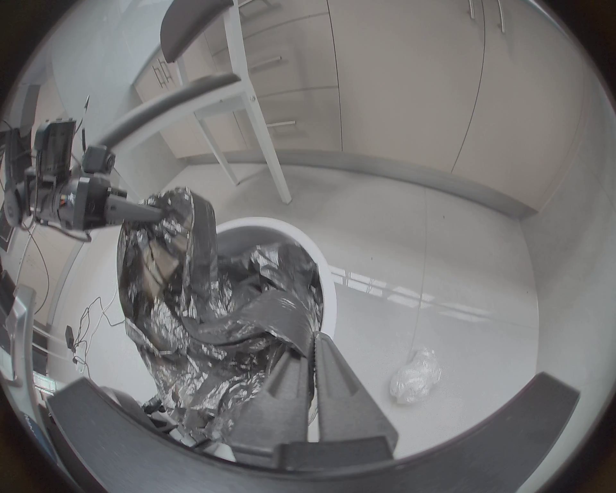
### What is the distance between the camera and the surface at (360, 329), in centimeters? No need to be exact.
I'd say 34 centimetres.

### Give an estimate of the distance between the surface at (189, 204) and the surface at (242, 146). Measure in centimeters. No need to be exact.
About 73 centimetres apart.

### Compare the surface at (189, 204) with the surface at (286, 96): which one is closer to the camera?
Going with the surface at (189, 204).

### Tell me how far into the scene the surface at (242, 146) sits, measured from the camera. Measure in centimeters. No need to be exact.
It's about 69 centimetres away.

